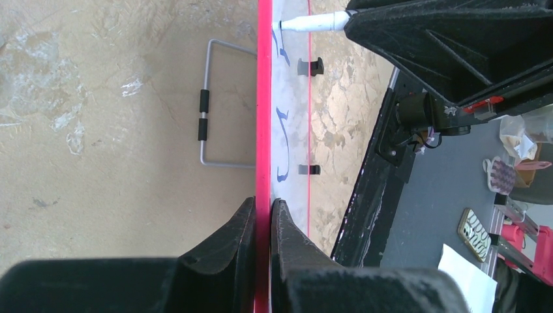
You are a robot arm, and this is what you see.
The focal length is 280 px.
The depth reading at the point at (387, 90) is 52.6 centimetres.
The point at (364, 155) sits 49.1 centimetres from the camera.
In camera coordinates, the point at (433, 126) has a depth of 45.0 centimetres.
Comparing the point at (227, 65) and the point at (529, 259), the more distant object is the point at (529, 259).
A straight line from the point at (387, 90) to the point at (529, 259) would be 74.2 centimetres long.
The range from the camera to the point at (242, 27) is 36.6 centimetres.
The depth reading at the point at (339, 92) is 46.0 centimetres.
